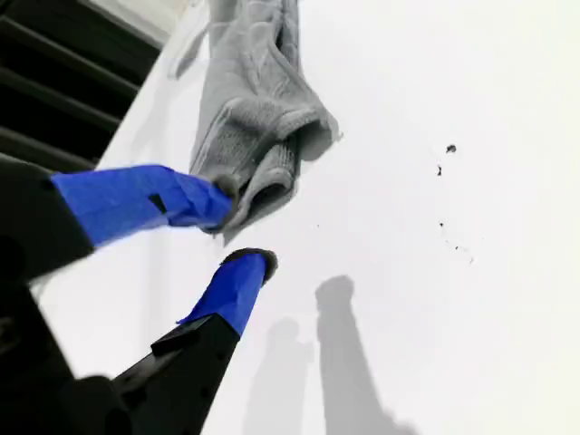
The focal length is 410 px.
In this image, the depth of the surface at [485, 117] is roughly 13 cm.
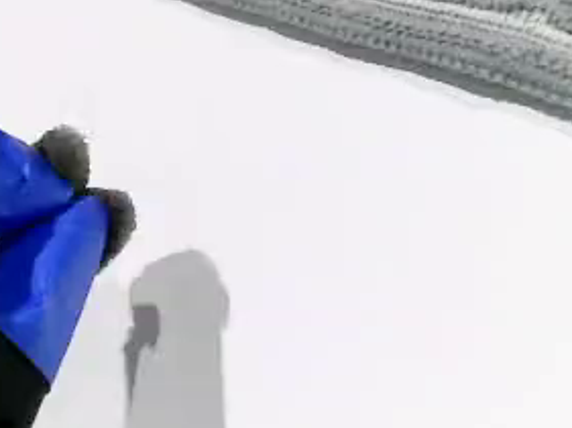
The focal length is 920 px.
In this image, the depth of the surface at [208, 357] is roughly 15 cm.
